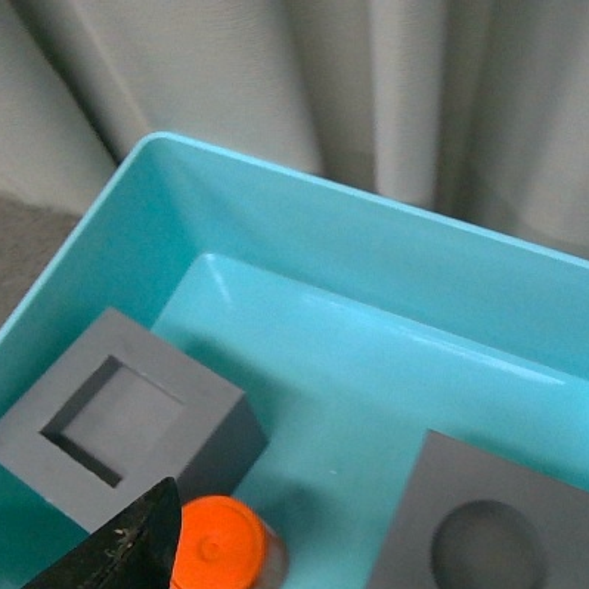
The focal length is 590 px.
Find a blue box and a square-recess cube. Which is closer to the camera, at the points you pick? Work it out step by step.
Blue box: pixel (375, 321), depth ~ 38.9 cm
Square-recess cube: pixel (126, 414), depth ~ 29.3 cm
Compare the depths: 29.3 < 38.9
Closer to the camera: square-recess cube
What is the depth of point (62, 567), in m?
0.075
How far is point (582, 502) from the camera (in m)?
0.257
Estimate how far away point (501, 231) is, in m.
0.327
